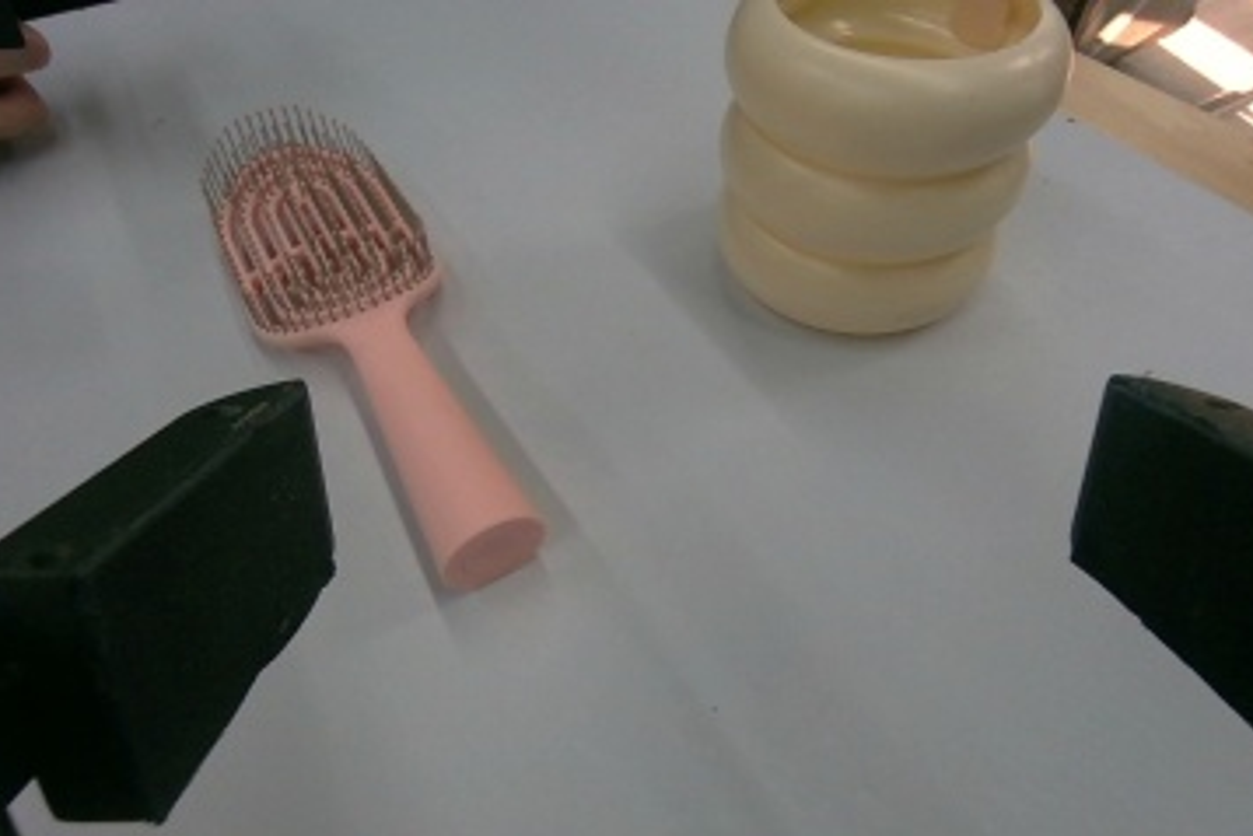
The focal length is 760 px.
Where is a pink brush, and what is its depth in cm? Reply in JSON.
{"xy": [330, 264], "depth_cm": 28.1}
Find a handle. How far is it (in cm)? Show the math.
Pixel: (474, 512)
Edges: (396, 462), (474, 423)
Apparent size = √((474 − 396)² + (462 − 423)²) = 87 px
Actual size ≈ 2.4 cm
Distance = focal length × actual size ÷ apparent size = 760 × 2.4 ÷ 87 = 21.0 cm
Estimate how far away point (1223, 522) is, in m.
0.068
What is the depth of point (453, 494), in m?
0.203
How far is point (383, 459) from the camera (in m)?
0.246
